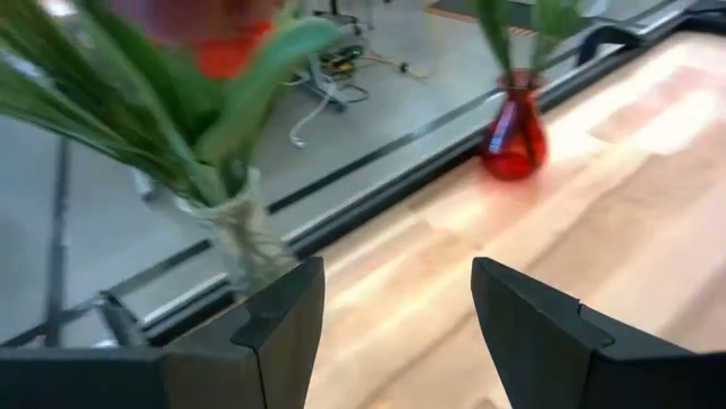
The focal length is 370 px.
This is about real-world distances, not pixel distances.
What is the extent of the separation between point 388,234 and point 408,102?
200.7cm

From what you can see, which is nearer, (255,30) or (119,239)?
(255,30)

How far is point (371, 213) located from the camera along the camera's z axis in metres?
0.370

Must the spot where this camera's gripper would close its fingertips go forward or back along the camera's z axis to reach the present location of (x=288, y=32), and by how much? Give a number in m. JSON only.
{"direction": "forward", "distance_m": 0.043}

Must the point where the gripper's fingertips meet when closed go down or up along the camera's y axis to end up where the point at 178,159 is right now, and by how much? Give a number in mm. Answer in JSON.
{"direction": "up", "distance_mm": 42}

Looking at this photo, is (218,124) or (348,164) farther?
(348,164)

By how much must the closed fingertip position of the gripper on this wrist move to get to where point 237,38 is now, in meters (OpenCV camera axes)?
(-0.064, -0.090, 0.042)

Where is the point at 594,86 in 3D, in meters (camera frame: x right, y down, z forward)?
(0.307, -0.162, 0.488)

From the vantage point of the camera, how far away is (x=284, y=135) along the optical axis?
2169mm

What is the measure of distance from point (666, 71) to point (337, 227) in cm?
49.6

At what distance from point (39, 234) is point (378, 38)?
8.721ft

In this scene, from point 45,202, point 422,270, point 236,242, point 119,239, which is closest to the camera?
point 236,242

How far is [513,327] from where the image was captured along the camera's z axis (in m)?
0.082

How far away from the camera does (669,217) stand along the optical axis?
0.321 metres

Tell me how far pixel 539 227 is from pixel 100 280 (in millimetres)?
1778

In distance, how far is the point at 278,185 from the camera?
1.831 metres

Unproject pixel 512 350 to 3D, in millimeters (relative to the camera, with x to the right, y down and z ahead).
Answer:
(33, 32, 82)

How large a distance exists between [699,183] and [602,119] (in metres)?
0.128

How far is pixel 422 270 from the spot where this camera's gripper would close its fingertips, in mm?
218

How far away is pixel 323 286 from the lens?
0.102m

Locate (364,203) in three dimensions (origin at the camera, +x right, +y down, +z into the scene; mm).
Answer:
(-2, -4, 370)

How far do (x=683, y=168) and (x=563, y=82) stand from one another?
18.4cm

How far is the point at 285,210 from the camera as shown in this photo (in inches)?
66.43

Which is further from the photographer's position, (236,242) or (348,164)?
(348,164)

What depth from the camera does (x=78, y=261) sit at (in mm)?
1635

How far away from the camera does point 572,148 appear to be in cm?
40.7

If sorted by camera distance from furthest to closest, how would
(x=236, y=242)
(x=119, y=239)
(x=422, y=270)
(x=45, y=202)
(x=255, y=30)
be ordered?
1. (x=45, y=202)
2. (x=119, y=239)
3. (x=422, y=270)
4. (x=236, y=242)
5. (x=255, y=30)
